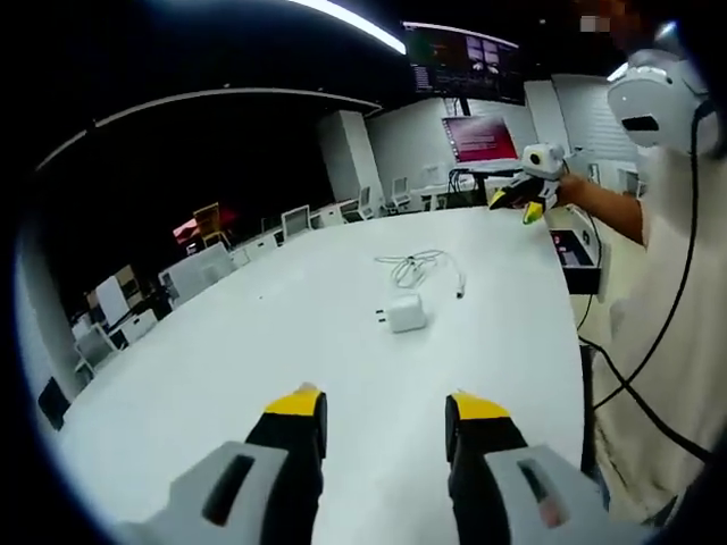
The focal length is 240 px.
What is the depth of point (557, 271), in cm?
28.9
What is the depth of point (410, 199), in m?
4.16
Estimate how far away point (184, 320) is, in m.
0.56
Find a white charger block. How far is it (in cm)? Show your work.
Pixel: (404, 312)
Endpoints: (387, 317), (422, 309)
Size in pixels = √((422 − 387)² + (317 − 309)²) = 36 px
Actual size ≈ 4.2 cm
Depth = focal length × actual size ÷ size in pixels = 240 × 4.2 ÷ 36 = 28.0 cm
